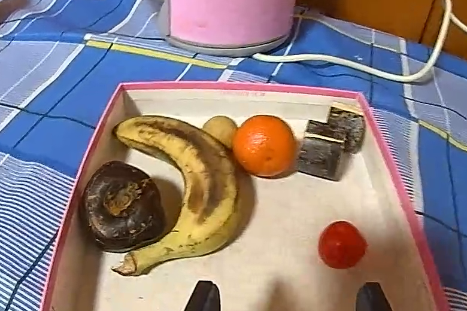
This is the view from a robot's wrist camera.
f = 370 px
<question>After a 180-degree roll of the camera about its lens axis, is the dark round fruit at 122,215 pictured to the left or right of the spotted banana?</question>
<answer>right</answer>
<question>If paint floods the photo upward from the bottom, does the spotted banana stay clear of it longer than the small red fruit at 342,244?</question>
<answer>yes</answer>
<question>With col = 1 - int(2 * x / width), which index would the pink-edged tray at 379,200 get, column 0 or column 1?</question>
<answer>column 0</answer>
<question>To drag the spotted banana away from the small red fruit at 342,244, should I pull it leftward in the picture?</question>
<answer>yes</answer>
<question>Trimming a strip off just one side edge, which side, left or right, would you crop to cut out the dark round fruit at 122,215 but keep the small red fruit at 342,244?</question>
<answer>left</answer>
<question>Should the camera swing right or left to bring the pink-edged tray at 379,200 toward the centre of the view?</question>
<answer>right</answer>
